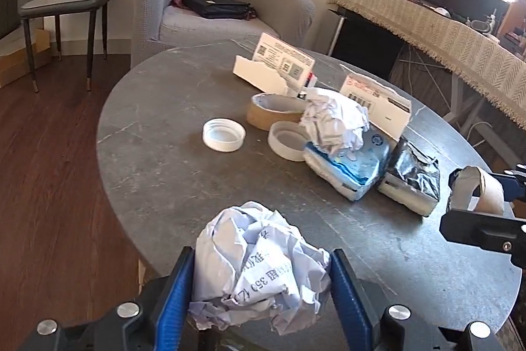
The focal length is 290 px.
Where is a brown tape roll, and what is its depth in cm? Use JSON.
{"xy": [263, 116], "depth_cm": 24.0}
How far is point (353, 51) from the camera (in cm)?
152.6
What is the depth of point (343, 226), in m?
0.19
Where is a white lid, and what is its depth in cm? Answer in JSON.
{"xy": [223, 136], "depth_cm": 22.2}
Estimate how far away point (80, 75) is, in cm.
123.3
